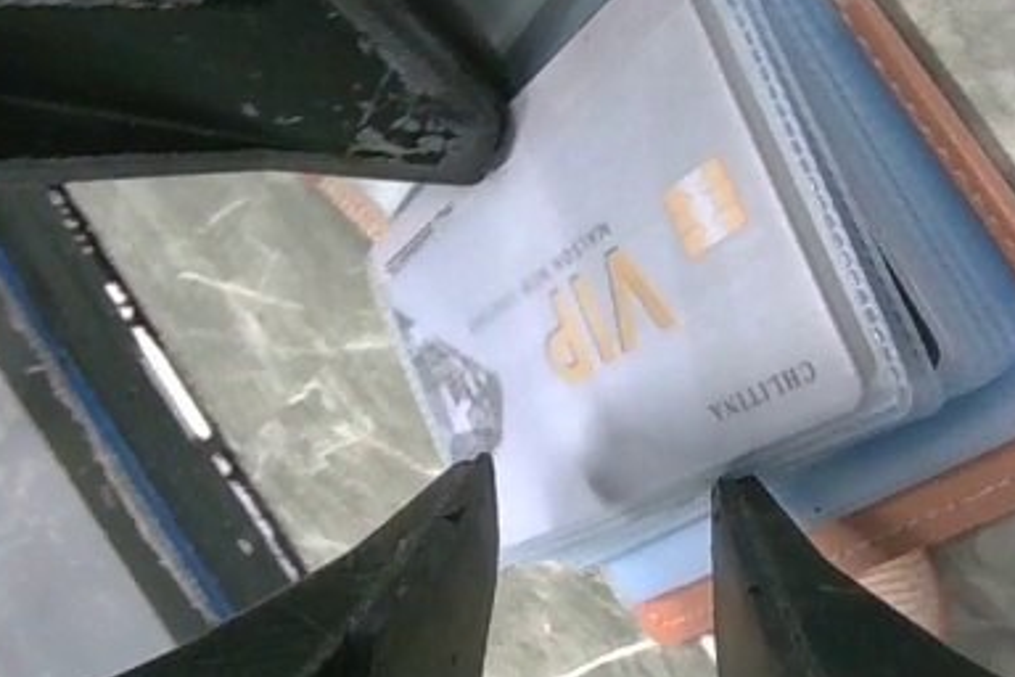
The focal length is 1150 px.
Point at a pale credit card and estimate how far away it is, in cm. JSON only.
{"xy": [601, 284], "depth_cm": 14.6}
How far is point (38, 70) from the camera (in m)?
0.135
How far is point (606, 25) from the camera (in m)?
0.136
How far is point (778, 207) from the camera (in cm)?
12.4
